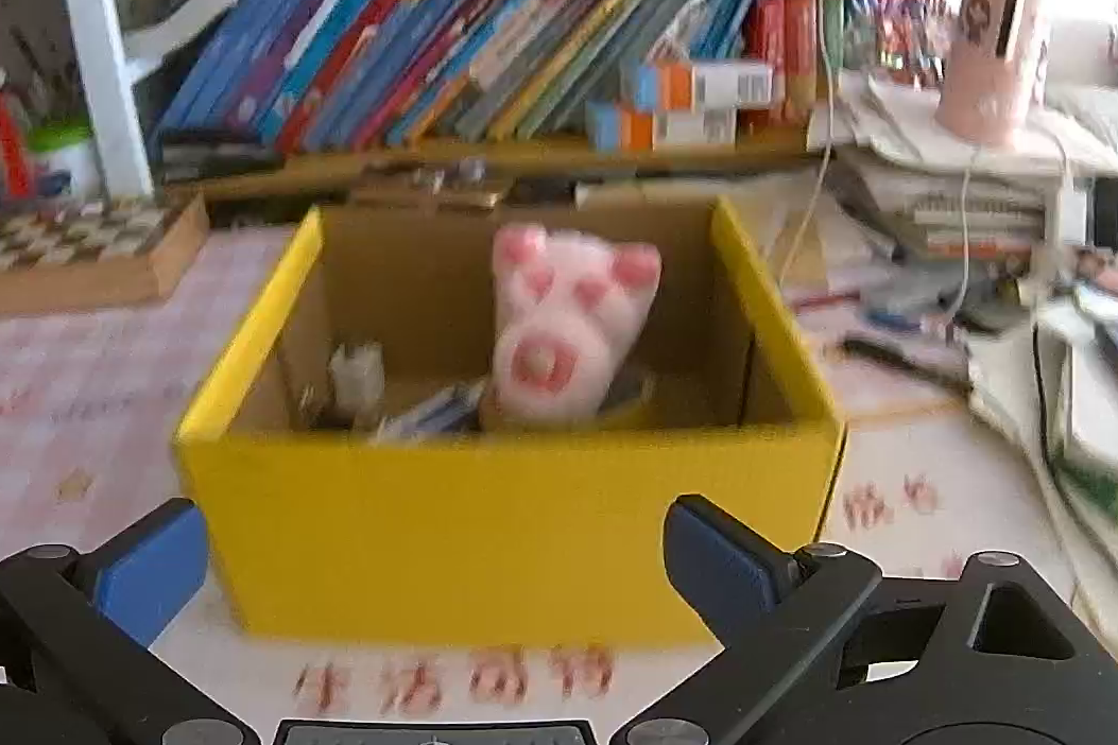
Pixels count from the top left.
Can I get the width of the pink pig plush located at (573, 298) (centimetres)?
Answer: around 6.6 cm
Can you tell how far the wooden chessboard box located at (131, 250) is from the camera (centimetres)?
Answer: around 60.2 cm
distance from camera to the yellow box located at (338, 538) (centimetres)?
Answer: around 27.4 cm
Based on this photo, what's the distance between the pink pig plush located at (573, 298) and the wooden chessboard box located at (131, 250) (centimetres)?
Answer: around 39.2 cm
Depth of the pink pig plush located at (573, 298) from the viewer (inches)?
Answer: around 14.4 in
